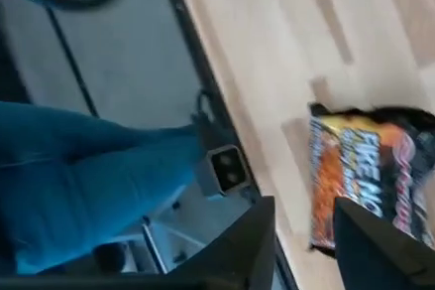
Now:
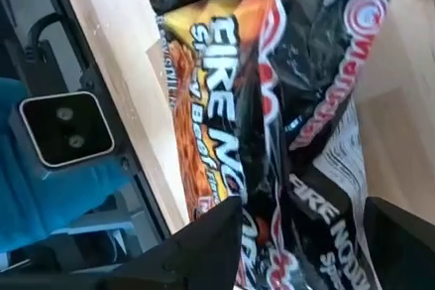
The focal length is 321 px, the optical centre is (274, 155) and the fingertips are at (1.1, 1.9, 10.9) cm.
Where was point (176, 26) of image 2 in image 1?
[328, 124]
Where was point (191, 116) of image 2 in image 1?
[342, 173]
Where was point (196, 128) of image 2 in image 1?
[346, 179]
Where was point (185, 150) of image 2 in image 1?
[331, 188]
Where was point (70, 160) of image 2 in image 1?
[228, 188]
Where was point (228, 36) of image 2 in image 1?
[373, 141]
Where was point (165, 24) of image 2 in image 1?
[319, 121]
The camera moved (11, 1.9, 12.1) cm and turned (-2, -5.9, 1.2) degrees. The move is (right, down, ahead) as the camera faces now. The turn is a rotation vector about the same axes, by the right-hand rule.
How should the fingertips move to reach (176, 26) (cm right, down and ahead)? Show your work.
Same point in image 1: (328, 124)
Lens distortion: small
Corrected for the turn = (328, 124) rotated by (2, 5.9, -1.2) degrees = (362, 110)
Shift in x = 362 − 176 = 186 px
Pixels from centre = 362 − 274 = 88 px
Depth = (focal length × move right − pixels from centre × move ahead) / shift = (321 × 11 − 88 × 12.1) / 186 = (3531 − 1064.8) / 186 = 2466.2 / 186 = 13.3 cm
Right of the camera = (x − centre x) × depth / focal length = (176 − 274) × 13.3 / 321 = -4.1 cm
Down from the camera = (y − centre y) × depth / focal length = (26 − 155) × 13.3 / 321 = -5.3 cm
From the fingertips = (right, down, depth) − fingertips = (-4.1, -5.3, 13.3) − (1.1, 1.9, 10.9) = (-5.2, -7.2, 2.4) cm
If I closed now, would that point be between the fingertips? no
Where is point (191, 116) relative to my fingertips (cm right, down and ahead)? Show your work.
Same point in image 1: (342, 173)
Lens distortion: small
Corrected for the turn = (342, 173) rotated by (2, 5.9, -1.2) degrees = (378, 160)
Shift in x = 378 − 191 = 187 px
Pixels from centre = 378 − 274 = 104 px
Depth = (focal length × move right − pixels from centre × move ahead) / shift = (321 × 11 − 104 × 12.1) / 187 = (3531 − 1258.4) / 187 = 2272.6 / 187 = 12.2 cm
Right of the camera = (x − centre x) × depth / focal length = (191 − 274) × 12.2 / 321 = -3.2 cm
Down from the camera = (y − centre y) × depth / focal length = (116 − 155) × 12.2 / 321 = -1.5 cm
From the fingertips = (right, down, depth) − fingertips = (-3.2, -1.5, 12.2) − (1.1, 1.9, 10.9) = (-4.3, -3.4, 1.3) cm
If I closed now, would that point be between the fingertips? no
